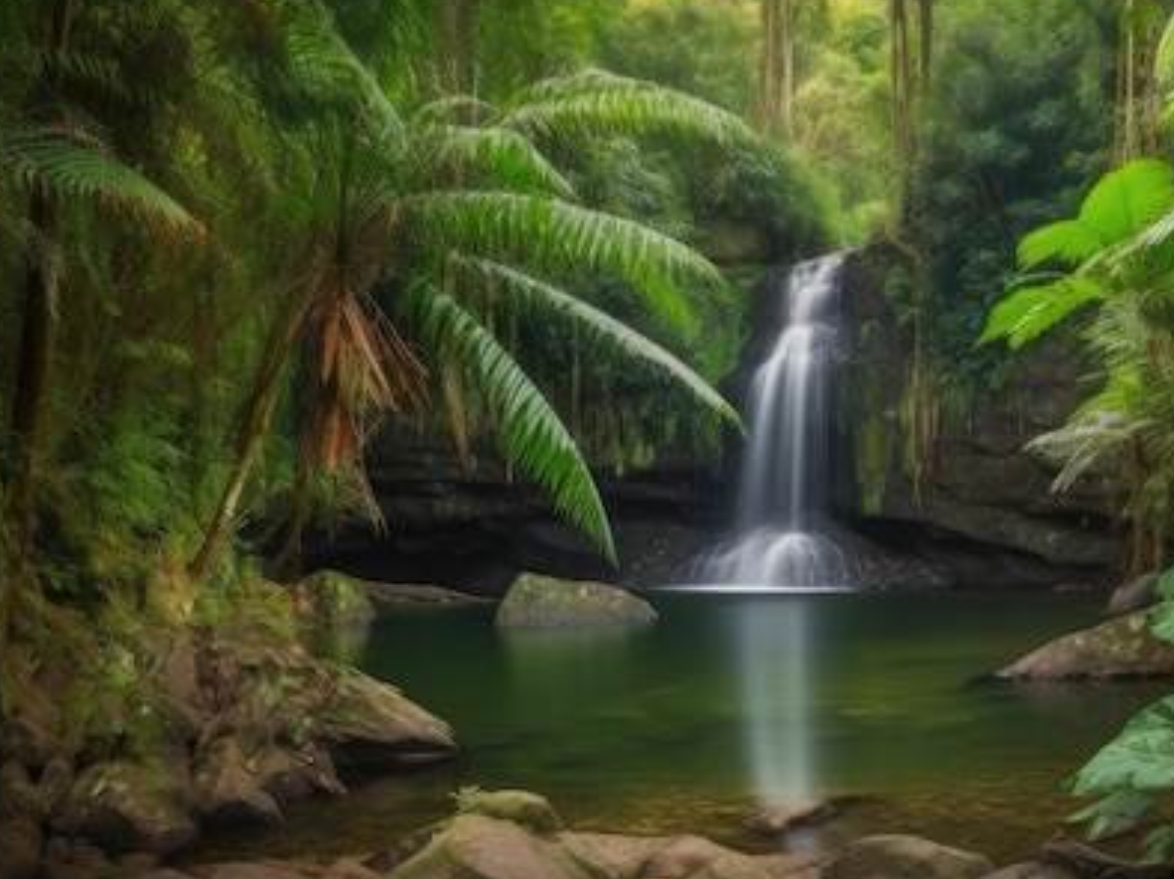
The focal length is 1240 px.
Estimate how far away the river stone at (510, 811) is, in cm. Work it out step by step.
Opposite edges: (455, 797), (564, 825)
Physical size ≈ 42.7 cm
Size in the image = √((564 - 455)² + (825 - 797)²) = 113 px
Depth = focal length × physical size / size in the image = 1240 × 42.7 / 113 = 468.6 cm
